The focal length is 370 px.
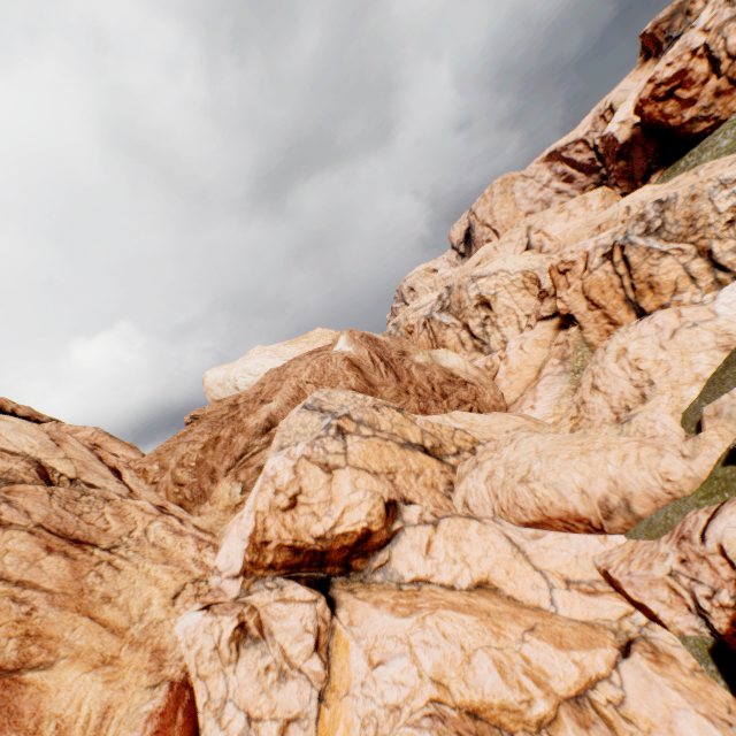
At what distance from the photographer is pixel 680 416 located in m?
9.47

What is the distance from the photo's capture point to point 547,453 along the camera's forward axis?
36.0 feet

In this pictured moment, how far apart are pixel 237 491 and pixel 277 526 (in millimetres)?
5285

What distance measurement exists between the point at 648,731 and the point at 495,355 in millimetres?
30332

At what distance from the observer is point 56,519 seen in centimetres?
1150

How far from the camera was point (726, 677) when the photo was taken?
6340mm

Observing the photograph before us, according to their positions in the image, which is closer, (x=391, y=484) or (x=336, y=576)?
(x=336, y=576)

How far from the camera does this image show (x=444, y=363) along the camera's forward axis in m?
28.0

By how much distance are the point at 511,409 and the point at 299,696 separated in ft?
81.8

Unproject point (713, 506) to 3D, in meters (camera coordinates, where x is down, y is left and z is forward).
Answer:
(2.81, -7.00, 7.46)

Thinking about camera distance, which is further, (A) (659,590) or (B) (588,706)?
(A) (659,590)

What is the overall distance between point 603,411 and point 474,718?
871 cm

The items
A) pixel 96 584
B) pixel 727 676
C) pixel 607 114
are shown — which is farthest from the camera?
pixel 607 114

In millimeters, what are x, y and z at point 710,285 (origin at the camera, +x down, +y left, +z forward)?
(-4605, -19160, 20609)

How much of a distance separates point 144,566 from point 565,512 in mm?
12291

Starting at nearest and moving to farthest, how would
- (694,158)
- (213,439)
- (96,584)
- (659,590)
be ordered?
(659,590) < (96,584) < (213,439) < (694,158)

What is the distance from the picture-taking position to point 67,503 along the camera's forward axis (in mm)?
12344

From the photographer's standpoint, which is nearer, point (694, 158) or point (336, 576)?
point (336, 576)

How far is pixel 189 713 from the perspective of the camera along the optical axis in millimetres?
8547

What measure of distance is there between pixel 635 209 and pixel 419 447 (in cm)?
3798

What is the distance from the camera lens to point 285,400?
1920cm

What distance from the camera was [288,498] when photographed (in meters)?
11.5

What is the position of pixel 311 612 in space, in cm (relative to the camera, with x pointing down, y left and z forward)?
(634, 148, 955)
